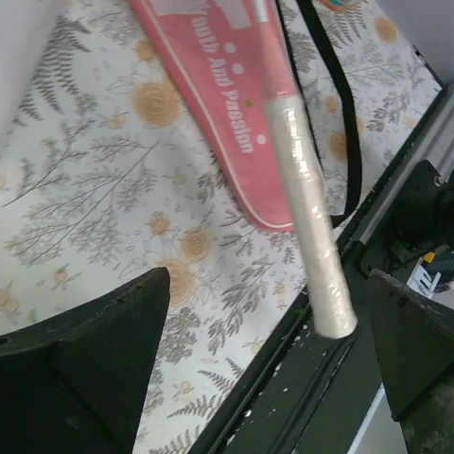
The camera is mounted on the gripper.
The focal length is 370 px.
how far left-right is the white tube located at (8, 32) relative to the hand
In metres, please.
0.184 metres to the left
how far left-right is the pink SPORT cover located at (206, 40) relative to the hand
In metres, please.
0.065 metres to the left
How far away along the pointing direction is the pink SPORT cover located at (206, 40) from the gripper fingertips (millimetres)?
approx. 311 millimetres
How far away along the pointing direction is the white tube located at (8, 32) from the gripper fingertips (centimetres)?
approx. 19.1 centimetres
